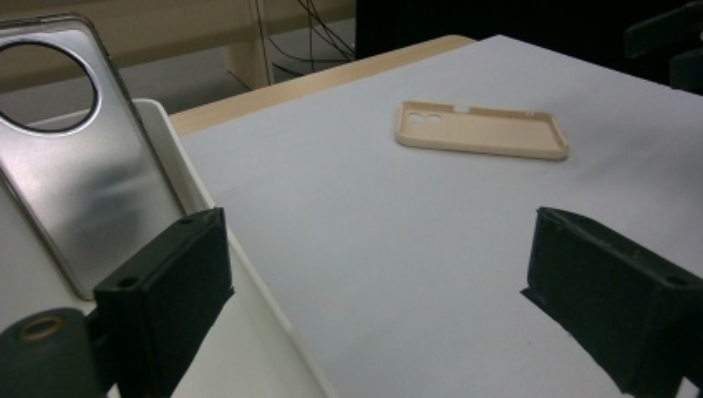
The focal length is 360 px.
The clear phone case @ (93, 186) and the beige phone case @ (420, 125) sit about 30.3 centimetres from each other.
